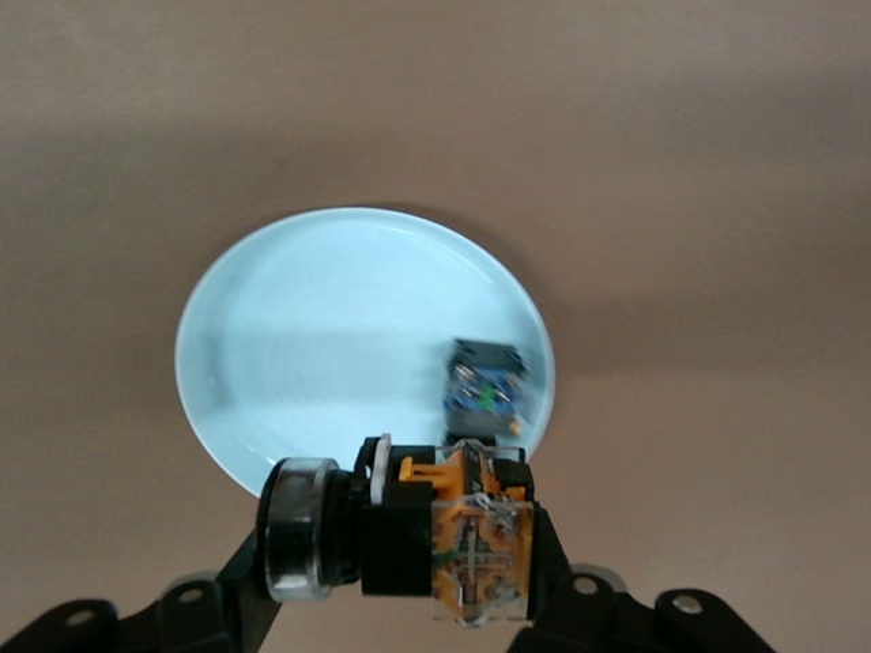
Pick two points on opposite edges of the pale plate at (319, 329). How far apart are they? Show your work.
True size ≈ 17.7 cm
Edge pixels: (176, 368), (538, 316)
Apparent size = sqrt((538 - 176)^2 + (368 - 316)^2) = 366 px
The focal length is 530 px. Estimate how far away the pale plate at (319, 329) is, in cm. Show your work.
Distance = focal length * true size / apparent size = 530 * 17.7 / 366 = 25.6 cm
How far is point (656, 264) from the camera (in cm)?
25.5
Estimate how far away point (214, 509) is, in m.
0.317
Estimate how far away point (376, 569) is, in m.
0.120
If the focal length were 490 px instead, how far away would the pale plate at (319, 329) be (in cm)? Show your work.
Distance = focal length * true size / apparent size = 490 * 17.7 / 366 = 23.7 cm
